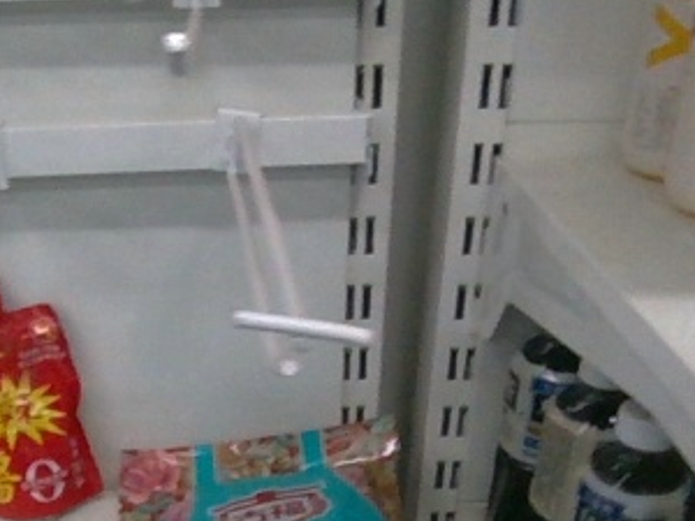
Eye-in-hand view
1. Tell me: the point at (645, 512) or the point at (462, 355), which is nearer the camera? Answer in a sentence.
The point at (645, 512) is in front.
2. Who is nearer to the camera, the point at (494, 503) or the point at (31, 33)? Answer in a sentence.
The point at (31, 33) is in front.
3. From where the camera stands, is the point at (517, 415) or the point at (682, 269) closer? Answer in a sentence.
The nearer one is the point at (682, 269).
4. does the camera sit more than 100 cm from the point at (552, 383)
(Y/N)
N.
